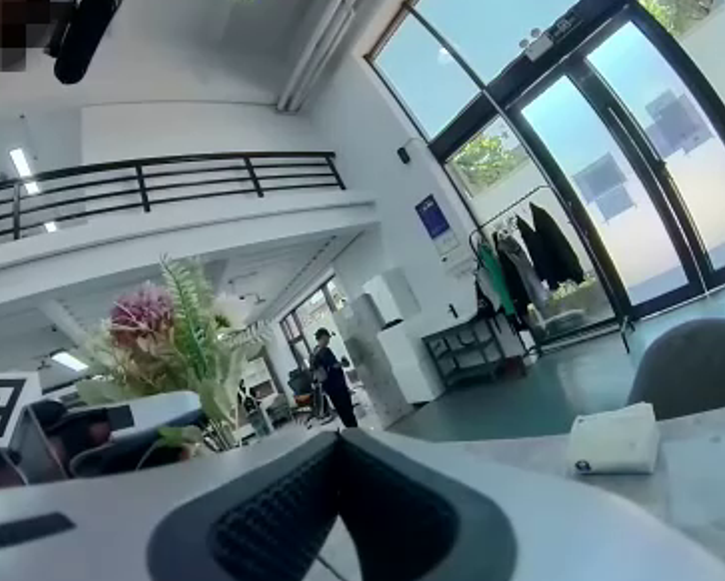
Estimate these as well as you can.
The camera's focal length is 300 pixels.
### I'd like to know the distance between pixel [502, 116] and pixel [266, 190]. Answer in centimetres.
289.2

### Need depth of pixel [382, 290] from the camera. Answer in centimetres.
408.8

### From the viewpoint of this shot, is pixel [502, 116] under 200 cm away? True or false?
false

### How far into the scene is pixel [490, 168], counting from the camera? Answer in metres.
3.166

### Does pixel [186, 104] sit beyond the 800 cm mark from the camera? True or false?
false

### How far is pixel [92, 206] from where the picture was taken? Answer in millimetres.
2337

